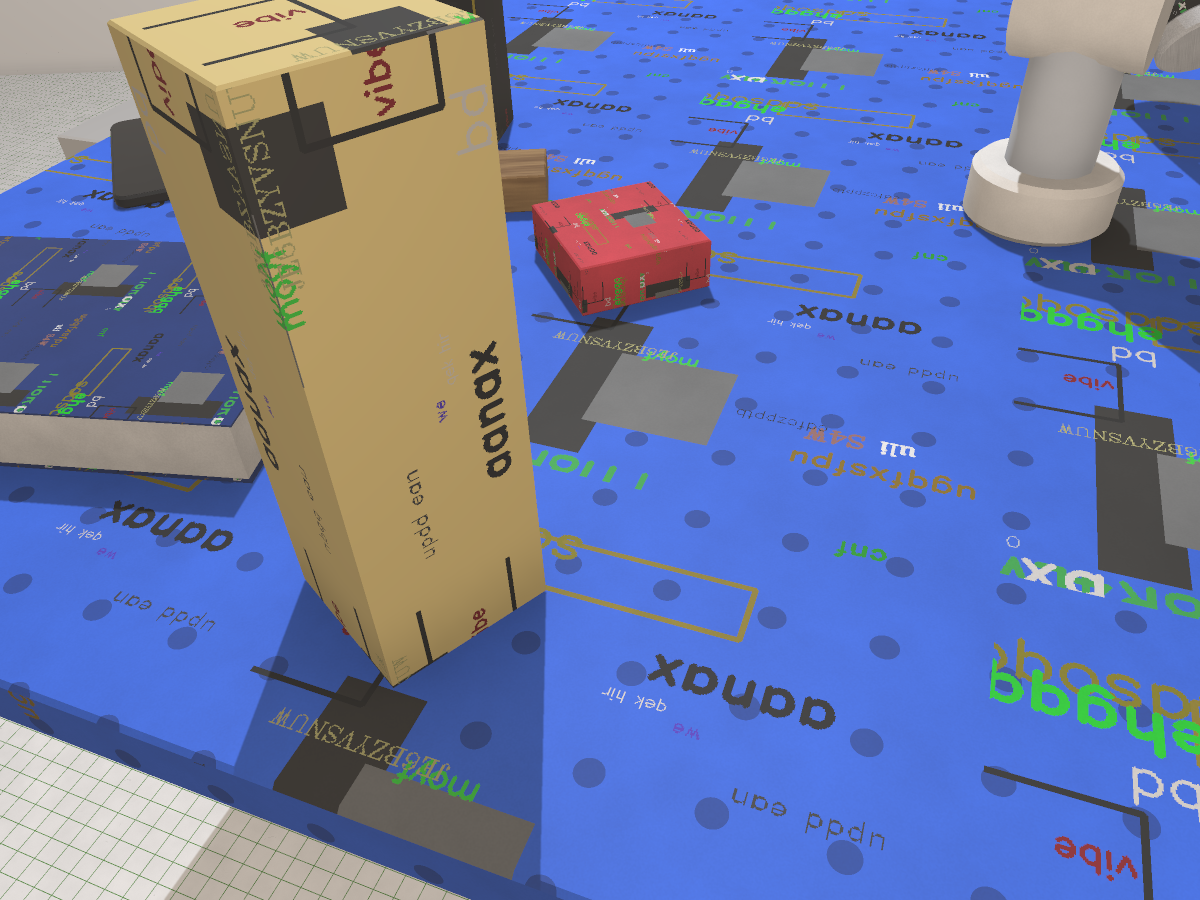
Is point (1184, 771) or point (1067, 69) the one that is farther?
point (1067, 69)

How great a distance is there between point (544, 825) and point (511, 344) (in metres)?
0.147

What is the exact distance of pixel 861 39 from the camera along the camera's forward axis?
837 millimetres

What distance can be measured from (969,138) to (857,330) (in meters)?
0.272

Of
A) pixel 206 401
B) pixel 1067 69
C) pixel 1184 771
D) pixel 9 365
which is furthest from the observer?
pixel 1067 69

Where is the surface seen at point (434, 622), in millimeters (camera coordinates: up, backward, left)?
(-59, -324, 57)

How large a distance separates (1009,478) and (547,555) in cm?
19.8

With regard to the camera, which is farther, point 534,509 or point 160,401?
point 160,401

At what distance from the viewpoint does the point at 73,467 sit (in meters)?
0.423

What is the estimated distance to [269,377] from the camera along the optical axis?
0.266 m

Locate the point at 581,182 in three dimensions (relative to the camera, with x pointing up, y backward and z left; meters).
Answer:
(0.180, -0.633, 0.012)

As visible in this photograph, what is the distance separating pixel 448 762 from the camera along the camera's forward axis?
305mm

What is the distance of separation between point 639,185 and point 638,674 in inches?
13.00

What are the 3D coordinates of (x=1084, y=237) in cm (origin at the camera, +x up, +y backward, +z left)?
(12.2, -53.9, -27.8)

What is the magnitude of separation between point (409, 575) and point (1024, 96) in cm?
44.3

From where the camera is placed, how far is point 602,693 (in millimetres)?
323

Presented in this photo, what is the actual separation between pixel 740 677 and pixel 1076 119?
38.1 cm

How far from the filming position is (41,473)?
422mm

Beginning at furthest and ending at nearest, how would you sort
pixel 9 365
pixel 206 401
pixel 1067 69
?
pixel 1067 69
pixel 9 365
pixel 206 401

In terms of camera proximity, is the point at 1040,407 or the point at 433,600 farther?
the point at 1040,407

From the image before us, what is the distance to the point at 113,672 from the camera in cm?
33.7

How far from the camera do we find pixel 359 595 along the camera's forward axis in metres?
0.302

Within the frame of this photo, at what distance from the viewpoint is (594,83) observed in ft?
2.545
